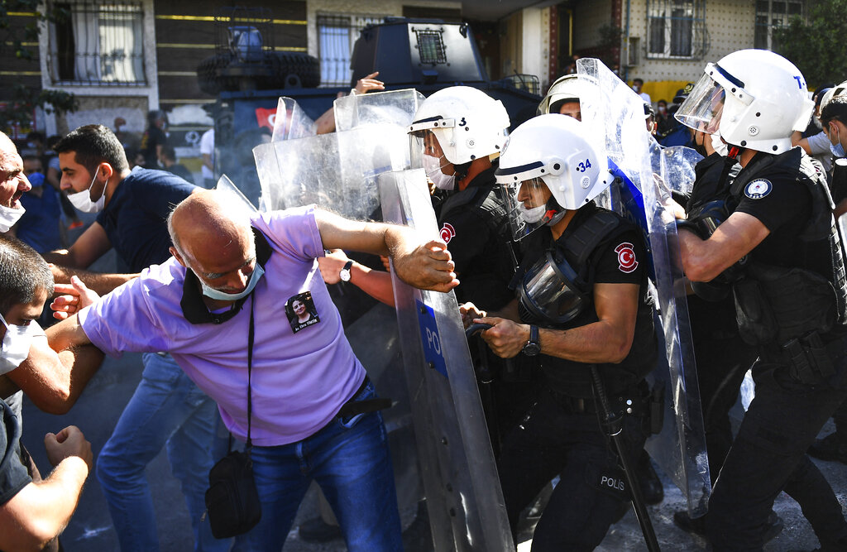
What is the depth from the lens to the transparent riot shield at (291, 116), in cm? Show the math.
Edge pixels: (287, 97), (287, 140)
Real span across the line of sight: about 18.5 cm
Span in the image = 140 - 97 = 43 px
Focal length: about 720 px
Distance = focal length * real span / span in the image = 720 * 18.5 / 43 = 309.8 cm
